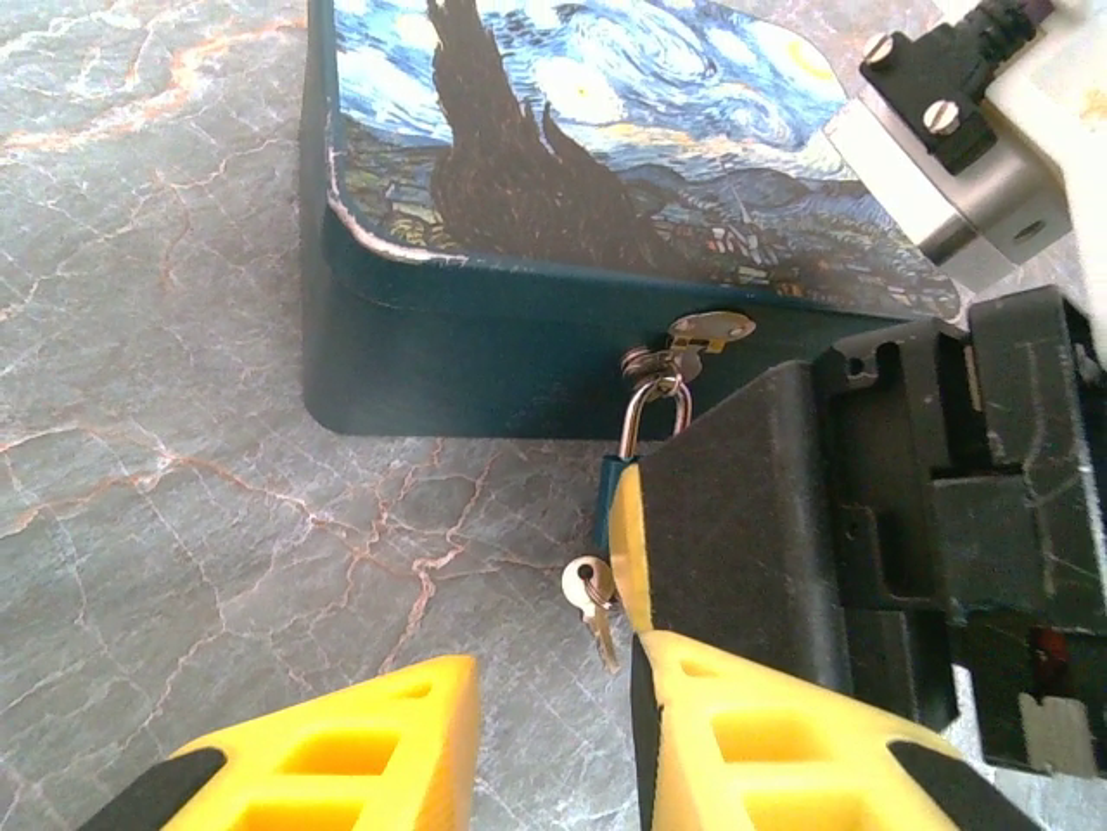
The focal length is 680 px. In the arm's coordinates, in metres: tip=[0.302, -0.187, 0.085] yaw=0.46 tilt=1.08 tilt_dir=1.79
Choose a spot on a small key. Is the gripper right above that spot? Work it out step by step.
Small key: at (592, 613)
Going straight down, the gripper lands at: (419, 740)
Offset right in the image ≈ 0.042 m
Offset up in the image ≈ 0.033 m
Image right, in the arm's axes = (cos(yaw), sin(yaw)) = (cos(0.46), sin(0.46)) = (0.896, 0.444)
Image up, in the arm's axes = (-sin(yaw), cos(yaw)) = (-0.444, 0.896)
Move = offset right × image right + offset up × image up = 0.042 × (0.896, 0.444) + 0.033 × (-0.444, 0.896) = (0.023, 0.048) m
Target = tip + move = (0.302, -0.187) + (0.023, 0.048) = (0.325, -0.139) m
Distance to move = √(0.023² + 0.048²) = 0.053 m
Lined up (within 0.02 m)? 0.053 ≥ 0.02, so no
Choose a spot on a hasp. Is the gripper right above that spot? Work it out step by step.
Hasp: at (701, 331)
Going straight down, the gripper lands at: (419, 740)
Offset right in the image ≈ 0.041 m
Offset up in the image ≈ 0.081 m
Image right, in the arm's axes = (cos(yaw), sin(yaw)) = (cos(0.46), sin(0.46)) = (0.896, 0.444)
Image up, in the arm's axes = (-sin(yaw), cos(yaw)) = (-0.444, 0.896)
Move = offset right × image right + offset up × image up = 0.041 × (0.896, 0.444) + 0.081 × (-0.444, 0.896) = (0.001, 0.091) m
Target = tip + move = (0.302, -0.187) + (0.001, 0.091) = (0.303, -0.096) m
Distance to move = √(0.001² + 0.091²) = 0.091 m
Lined up (within 0.02 m)? 0.091 ≥ 0.02, so no
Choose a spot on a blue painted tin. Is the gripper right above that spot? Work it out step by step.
Blue painted tin: at (469, 347)
Going straight down, the gripper lands at: (419, 740)
Offset right in the image ≈ -0.010 m (as if seen from straight overhead; perspective puts the point's pixel right of the landing spot)
Offset up in the image ≈ 0.073 m
Image right, in the arm's axes = (cos(yaw), sin(yaw)) = (cos(0.46), sin(0.46)) = (0.896, 0.444)
Image up, in the arm's axes = (-sin(yaw), cos(yaw)) = (-0.444, 0.896)
Move = offset right × image right + offset up × image up = -0.010 × (0.896, 0.444) + 0.073 × (-0.444, 0.896) = (-0.041, 0.061) m
Target = tip + move = (0.302, -0.187) + (-0.041, 0.061) = (0.261, -0.126) m
Distance to move = √((-0.041)² + 0.061²) = 0.073 m
Lined up (within 0.02 m)? 0.073 ≥ 0.02, so no
